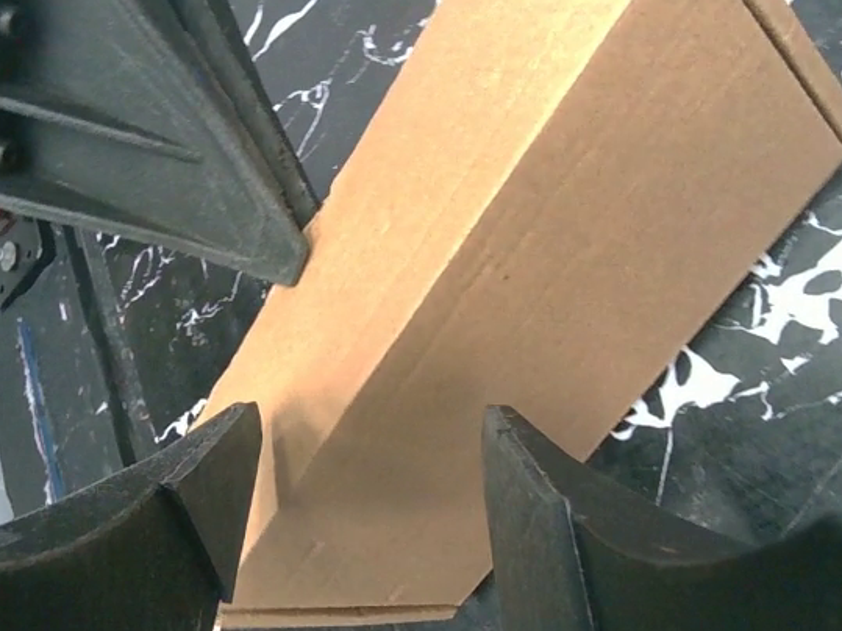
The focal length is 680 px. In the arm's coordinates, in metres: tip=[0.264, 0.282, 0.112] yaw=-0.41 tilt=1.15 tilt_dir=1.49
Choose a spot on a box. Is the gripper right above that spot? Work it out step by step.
Box: at (613, 128)
Spot straight below the gripper: (365, 418)
Error right in the picture: about 0.056 m
Error up in the picture: about 0.054 m
Picture right, in the arm's axes = (cos(yaw), sin(yaw)) = (cos(-0.41), sin(-0.41)) = (0.917, -0.399)
Picture up, in the arm's axes = (-sin(yaw), cos(yaw)) = (0.399, 0.917)
Move = error right * picture right + error up * picture up = 0.056 * (0.917, -0.399) + 0.054 * (0.399, 0.917) = (0.073, 0.027) m
New position = tip + move = (0.264, 0.282) + (0.073, 0.027) = (0.337, 0.309) m
Distance to move = sqrt(0.073^2 + 0.027^2) = 0.078 m
Lined up (within 0.02 m)? 0.078 >= 0.02, so no
